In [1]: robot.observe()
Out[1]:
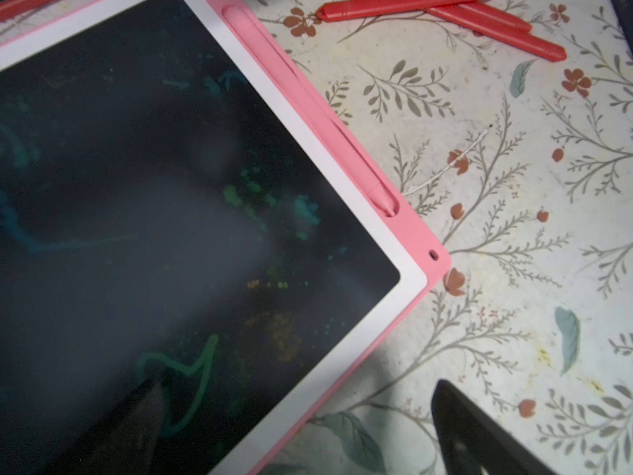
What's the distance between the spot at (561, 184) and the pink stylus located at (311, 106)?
I'd say 5 in.
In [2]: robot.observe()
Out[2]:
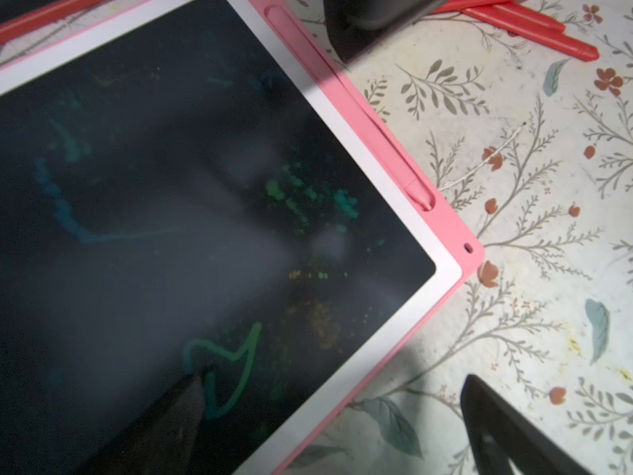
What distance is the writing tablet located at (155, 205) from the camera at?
Depth: 4 in.
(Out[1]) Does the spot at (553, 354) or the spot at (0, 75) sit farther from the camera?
The spot at (553, 354) is the more distant one.
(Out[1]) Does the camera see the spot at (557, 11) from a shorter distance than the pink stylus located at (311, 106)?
No.
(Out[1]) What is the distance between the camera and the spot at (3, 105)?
That's 4 in.
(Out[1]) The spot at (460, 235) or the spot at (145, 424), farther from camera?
The spot at (460, 235) is deeper.
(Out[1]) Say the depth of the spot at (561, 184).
The depth is 6 in.
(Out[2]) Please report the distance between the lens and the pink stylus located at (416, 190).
The depth is 5 in.
